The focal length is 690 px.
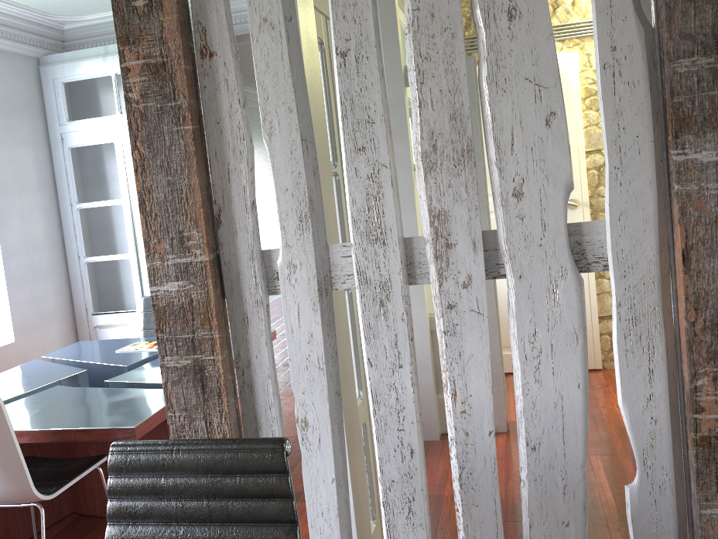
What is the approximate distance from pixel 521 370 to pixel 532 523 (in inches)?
15.0

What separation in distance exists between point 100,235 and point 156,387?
278 cm

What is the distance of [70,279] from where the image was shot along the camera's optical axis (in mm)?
5529

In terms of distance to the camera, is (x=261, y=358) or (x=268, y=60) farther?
(x=261, y=358)

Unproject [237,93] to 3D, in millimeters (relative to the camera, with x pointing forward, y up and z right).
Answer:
(1698, 441, -303)

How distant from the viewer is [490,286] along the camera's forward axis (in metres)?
3.95

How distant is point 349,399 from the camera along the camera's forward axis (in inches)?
83.9

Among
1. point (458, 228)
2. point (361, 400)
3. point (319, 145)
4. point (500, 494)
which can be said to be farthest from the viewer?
point (500, 494)

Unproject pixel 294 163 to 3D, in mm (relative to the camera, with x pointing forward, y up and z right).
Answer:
(1696, 263, -161)

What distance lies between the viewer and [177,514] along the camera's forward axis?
1.50 metres

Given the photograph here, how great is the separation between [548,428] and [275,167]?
0.92 m

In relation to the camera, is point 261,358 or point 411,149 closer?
point 261,358

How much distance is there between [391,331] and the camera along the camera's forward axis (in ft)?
5.59

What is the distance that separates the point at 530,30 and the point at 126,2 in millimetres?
988

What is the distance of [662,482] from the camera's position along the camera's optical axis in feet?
5.30

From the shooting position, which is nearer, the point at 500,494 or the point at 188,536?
the point at 188,536

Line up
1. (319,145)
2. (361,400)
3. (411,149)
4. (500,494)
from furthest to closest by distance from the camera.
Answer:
(411,149) → (500,494) → (361,400) → (319,145)

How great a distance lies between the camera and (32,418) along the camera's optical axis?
3.07 m

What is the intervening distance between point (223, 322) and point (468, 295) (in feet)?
2.09

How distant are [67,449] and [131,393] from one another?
0.59 meters

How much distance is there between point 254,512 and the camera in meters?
1.46

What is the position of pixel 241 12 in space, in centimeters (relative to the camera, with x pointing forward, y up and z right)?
(513, 195, -90)

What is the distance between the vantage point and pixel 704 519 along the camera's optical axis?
1.57 meters
